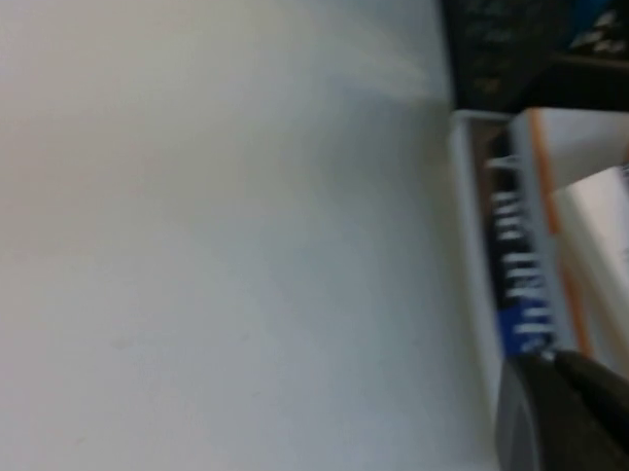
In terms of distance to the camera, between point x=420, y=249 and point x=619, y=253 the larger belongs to point x=420, y=249.
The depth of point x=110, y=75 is 375 mm.
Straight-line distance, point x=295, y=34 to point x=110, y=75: 130 mm.
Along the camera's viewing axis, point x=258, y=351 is 330 mm out.
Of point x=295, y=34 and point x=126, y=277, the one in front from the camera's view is point x=126, y=277.
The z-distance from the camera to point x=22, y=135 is 343 mm.
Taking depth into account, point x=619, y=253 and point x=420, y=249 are 129 mm apart.
